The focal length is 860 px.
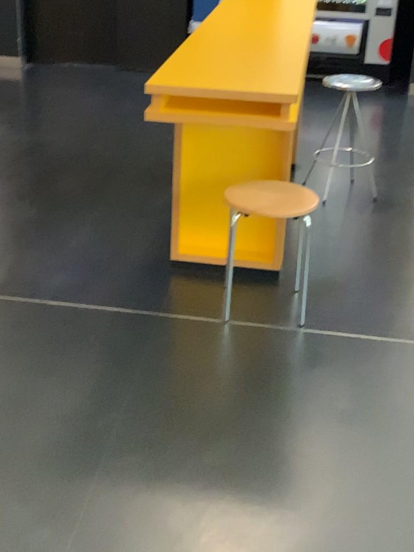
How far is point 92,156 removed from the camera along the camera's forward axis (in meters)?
4.78

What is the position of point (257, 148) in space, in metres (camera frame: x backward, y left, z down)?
(-3.36, -0.20, -0.50)

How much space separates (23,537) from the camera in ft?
7.08

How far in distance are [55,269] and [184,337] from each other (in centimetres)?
74

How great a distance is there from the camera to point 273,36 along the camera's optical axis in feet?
11.4

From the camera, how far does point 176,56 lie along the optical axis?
322cm

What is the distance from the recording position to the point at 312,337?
313 cm

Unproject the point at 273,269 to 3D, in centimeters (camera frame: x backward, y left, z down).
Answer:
(-359, -27, -3)

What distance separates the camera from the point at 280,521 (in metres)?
2.26

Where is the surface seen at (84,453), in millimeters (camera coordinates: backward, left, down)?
(-2469, 349, 503)

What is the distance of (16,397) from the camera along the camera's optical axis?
269 cm

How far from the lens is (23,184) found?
435 cm

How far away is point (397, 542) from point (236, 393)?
0.74 meters

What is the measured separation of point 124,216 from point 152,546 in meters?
2.12

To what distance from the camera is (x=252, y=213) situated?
3281 millimetres
